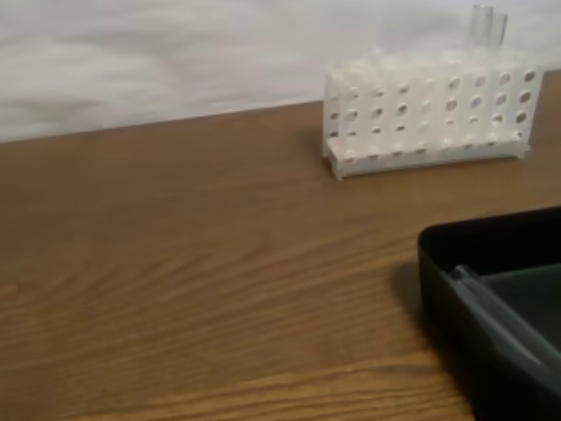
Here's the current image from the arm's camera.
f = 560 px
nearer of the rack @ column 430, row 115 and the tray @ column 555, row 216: tray
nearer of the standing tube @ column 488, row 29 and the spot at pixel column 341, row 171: spot at pixel column 341, row 171
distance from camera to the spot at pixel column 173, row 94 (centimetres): 61.3
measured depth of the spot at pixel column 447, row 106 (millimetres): 494
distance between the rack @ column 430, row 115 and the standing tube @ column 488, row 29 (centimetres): 17.6
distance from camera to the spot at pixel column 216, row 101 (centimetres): 63.2
